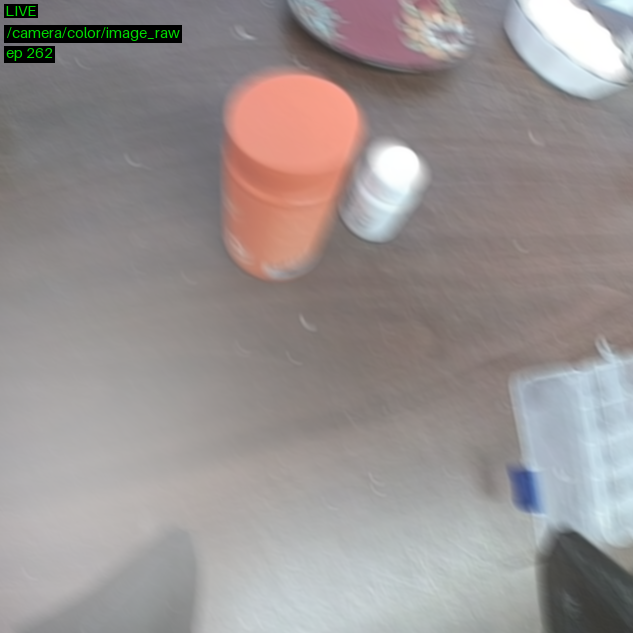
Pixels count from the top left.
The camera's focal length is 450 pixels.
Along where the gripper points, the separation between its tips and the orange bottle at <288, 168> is 3.7 inches.
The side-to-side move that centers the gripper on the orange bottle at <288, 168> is 1.2 inches to the left.
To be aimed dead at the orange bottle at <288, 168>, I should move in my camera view up.
